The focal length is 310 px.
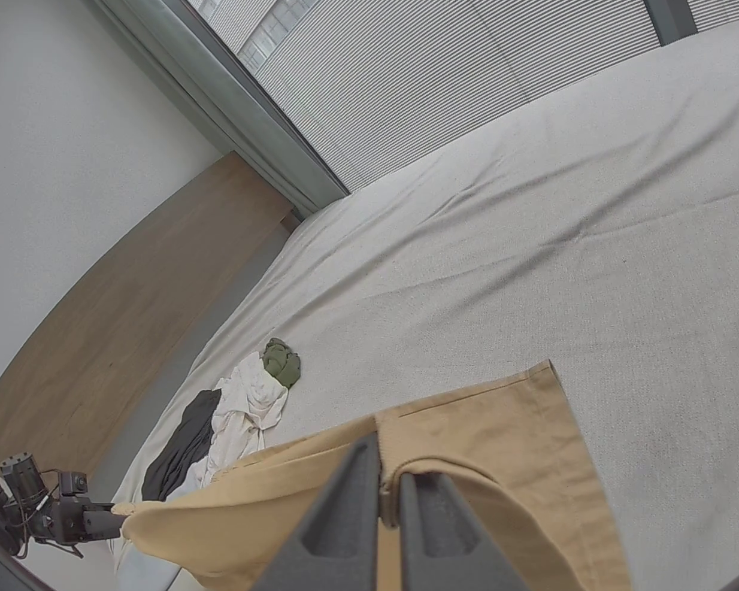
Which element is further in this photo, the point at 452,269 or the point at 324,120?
the point at 324,120

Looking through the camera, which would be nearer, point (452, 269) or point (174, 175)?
point (452, 269)

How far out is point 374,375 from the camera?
398 millimetres

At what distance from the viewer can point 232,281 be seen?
3.777ft

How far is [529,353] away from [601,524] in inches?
6.24

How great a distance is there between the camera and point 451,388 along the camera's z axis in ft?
1.00

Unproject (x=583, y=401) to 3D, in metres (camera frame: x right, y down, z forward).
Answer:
(0.165, 0.085, 0.206)

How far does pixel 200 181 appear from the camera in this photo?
3.703 ft

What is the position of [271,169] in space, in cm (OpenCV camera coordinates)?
(-42.8, -53.7, 125.2)

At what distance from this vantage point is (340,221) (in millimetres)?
1019

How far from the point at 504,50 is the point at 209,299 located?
1.29 m

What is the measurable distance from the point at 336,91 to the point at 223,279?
2.732 feet

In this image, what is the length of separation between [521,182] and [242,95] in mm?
1122

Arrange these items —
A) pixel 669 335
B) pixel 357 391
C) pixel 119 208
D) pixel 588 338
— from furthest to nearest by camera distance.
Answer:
pixel 119 208, pixel 357 391, pixel 588 338, pixel 669 335

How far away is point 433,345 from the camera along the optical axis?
0.36 meters

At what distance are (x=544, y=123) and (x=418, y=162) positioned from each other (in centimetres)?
45.8

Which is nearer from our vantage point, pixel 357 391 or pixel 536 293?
pixel 536 293

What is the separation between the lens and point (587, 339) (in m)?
0.24

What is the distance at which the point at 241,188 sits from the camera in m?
1.24

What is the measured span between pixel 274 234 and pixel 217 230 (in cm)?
26.0

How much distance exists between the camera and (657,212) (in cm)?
24.7

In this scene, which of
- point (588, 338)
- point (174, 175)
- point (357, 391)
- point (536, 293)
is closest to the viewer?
point (588, 338)

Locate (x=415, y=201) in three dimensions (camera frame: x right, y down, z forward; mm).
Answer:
(110, -223, 713)
